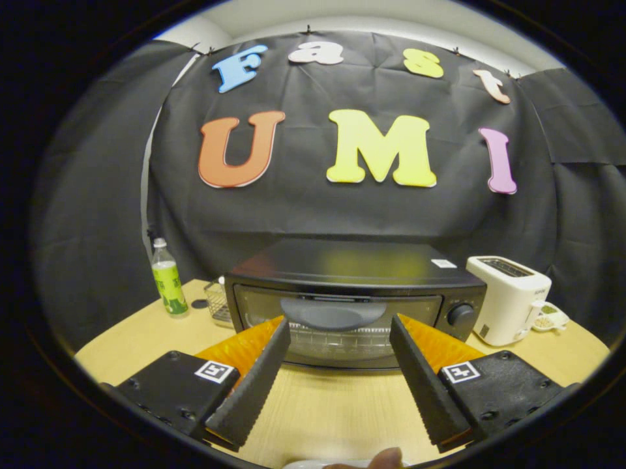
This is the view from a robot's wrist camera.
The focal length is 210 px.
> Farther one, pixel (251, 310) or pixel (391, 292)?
pixel (251, 310)
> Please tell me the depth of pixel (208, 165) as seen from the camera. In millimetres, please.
634
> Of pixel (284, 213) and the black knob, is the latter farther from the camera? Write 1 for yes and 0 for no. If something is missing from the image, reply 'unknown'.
0
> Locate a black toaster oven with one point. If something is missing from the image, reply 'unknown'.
(350, 286)
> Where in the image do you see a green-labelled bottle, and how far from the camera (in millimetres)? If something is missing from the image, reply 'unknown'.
(168, 281), 372 mm
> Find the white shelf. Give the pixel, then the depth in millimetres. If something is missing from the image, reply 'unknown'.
unknown
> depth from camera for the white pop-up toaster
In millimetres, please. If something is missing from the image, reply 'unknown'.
233
